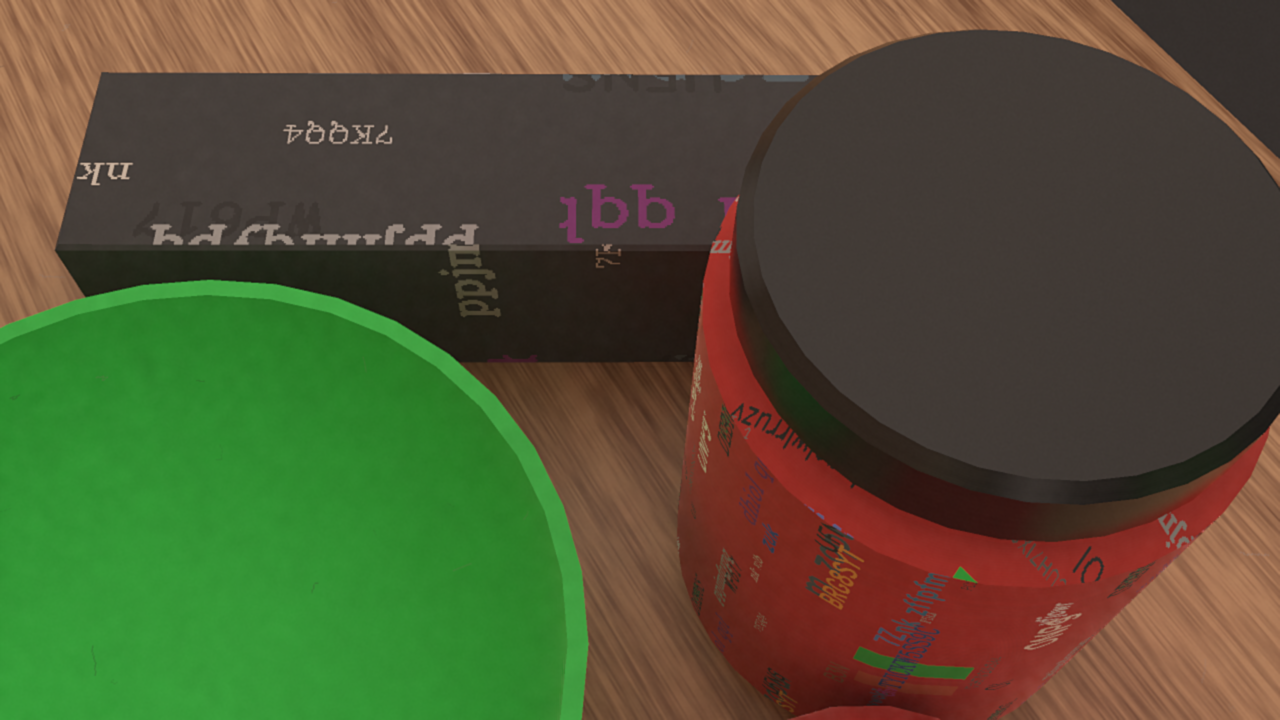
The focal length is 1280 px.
Please report the distance between the lens and the jar near (970, 369). Answer in millimeters. Format: JSON

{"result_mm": 149}

Depth comparison between the spot at (831, 454) and the spot at (159, 519): which is farther? Format: JSON

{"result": "spot at (159, 519)"}

Can you see whether the spot at (867, 516) or the spot at (272, 331) is farther from the camera? Format: JSON

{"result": "spot at (272, 331)"}

What's the z-distance of the spot at (787, 711) from the camera? Answer in millimeters. Format: JSON

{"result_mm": 233}

